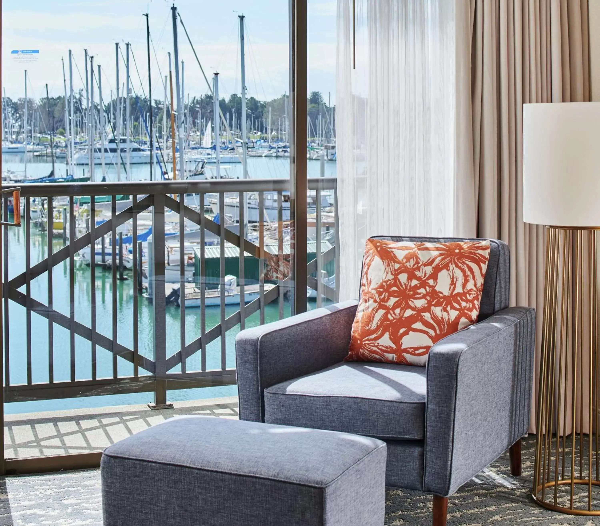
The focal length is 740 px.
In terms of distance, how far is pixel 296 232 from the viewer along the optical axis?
3.23 metres

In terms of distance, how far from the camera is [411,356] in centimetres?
261

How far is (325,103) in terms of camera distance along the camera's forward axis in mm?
3219

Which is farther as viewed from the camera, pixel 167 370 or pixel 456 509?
pixel 167 370

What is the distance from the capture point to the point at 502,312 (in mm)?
2652

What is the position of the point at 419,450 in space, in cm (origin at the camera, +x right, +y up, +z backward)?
(36, -56, -222)

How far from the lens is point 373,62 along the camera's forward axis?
3172mm

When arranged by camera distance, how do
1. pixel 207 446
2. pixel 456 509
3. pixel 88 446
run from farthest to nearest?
pixel 88 446 → pixel 456 509 → pixel 207 446

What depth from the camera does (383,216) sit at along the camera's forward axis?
3270mm

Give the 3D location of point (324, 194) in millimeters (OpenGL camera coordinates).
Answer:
(107, 301, -3264)

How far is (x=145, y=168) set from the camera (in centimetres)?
302

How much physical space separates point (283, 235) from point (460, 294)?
2.99ft

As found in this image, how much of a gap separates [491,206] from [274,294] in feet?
3.30

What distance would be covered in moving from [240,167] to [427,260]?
926mm

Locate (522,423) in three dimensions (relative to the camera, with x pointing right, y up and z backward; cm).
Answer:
(80, -58, -269)

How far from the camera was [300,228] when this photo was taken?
323 centimetres

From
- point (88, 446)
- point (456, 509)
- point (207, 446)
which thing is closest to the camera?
point (207, 446)

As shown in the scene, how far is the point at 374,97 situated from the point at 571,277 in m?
1.13

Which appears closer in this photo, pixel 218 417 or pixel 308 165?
pixel 218 417

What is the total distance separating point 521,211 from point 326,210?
2.73 feet

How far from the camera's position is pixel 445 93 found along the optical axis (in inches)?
127

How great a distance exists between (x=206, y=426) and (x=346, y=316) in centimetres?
93
